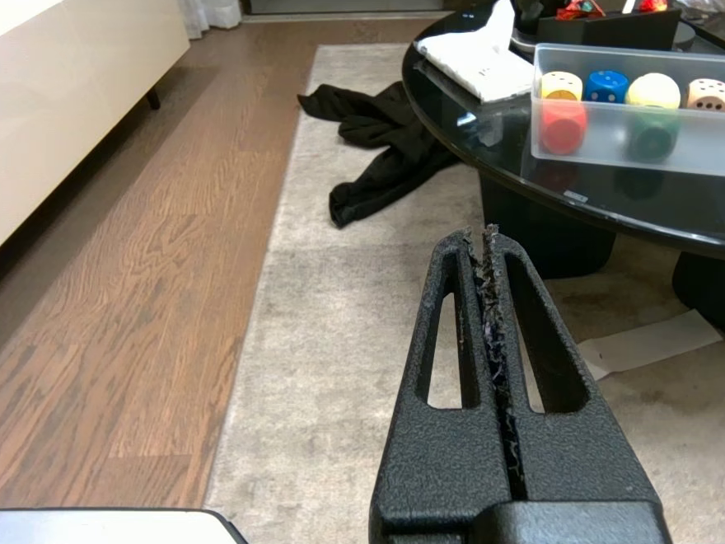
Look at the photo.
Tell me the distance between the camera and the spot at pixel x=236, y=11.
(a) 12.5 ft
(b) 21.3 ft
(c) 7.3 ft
c
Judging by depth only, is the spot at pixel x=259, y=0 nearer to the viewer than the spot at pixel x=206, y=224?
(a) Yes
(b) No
b
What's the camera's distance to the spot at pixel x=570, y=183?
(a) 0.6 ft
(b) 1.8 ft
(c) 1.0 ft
b
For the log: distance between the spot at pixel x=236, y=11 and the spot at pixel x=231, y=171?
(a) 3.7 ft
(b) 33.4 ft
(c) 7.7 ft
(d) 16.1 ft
a
